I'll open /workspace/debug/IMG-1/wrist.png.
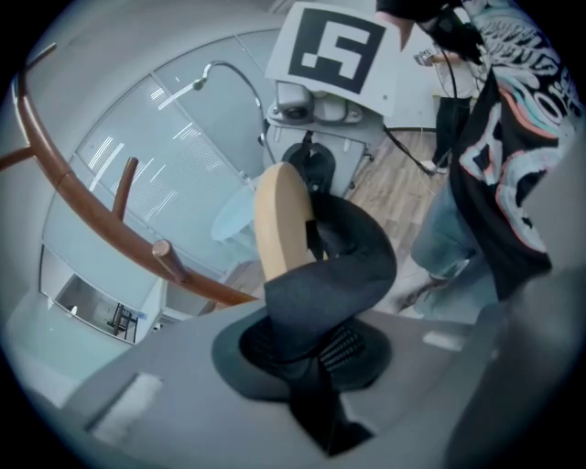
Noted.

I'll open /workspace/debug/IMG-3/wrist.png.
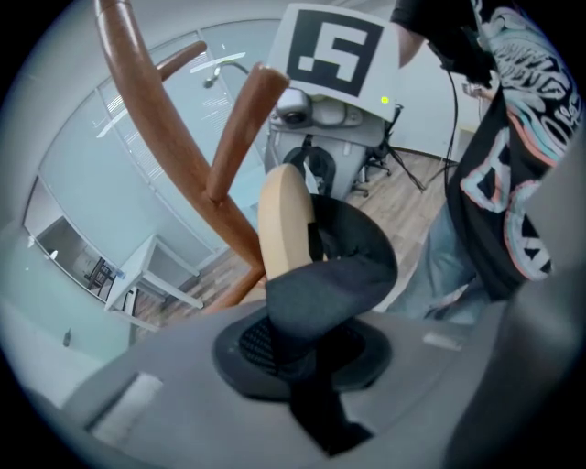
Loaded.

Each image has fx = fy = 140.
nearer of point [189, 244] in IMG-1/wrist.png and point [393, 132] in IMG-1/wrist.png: Point [189, 244] in IMG-1/wrist.png.
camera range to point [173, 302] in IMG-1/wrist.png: 4 ft.
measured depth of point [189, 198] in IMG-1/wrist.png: 4 ft.
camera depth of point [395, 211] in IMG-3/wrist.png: 4 ft.
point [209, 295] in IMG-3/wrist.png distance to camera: 4 ft.
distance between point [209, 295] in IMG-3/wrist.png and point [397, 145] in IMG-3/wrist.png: 13 ft.
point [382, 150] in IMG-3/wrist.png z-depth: 5 ft.
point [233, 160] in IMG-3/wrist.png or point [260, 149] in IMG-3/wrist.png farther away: Point [260, 149] in IMG-3/wrist.png.
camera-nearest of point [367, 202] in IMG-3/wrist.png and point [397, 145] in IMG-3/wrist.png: Point [367, 202] in IMG-3/wrist.png.
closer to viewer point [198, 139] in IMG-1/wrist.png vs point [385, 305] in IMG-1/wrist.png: Point [385, 305] in IMG-1/wrist.png.
